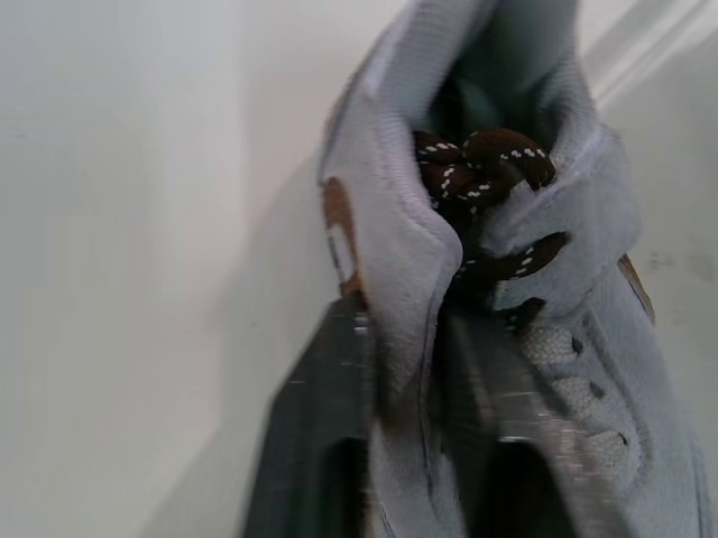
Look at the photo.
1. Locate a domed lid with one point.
No domed lid in view, so I can't say.
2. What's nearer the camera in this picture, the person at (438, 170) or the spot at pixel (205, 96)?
This photo doesn't show any person.
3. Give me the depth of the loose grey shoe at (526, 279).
8.1 cm or so.
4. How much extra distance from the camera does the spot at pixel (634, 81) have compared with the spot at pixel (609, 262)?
It's 6.0 cm farther away.
